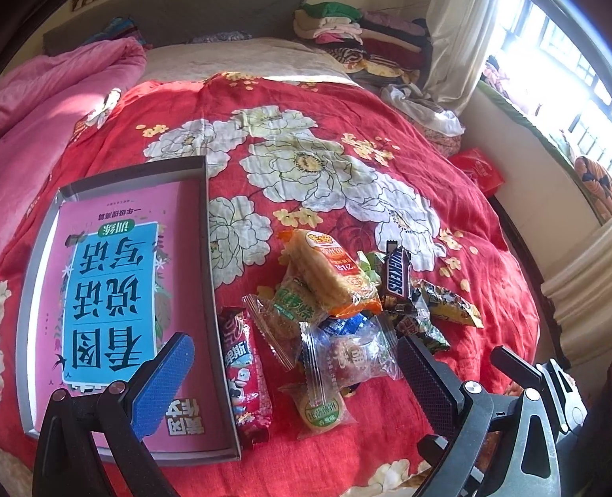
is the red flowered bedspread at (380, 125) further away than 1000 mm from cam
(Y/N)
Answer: N
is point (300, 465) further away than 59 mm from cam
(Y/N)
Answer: Y
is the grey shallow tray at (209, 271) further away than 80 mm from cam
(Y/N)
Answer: Y
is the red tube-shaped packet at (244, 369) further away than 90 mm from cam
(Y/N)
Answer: Y
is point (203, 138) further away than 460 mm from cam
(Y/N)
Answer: N
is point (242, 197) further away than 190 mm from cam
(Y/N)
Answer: Y
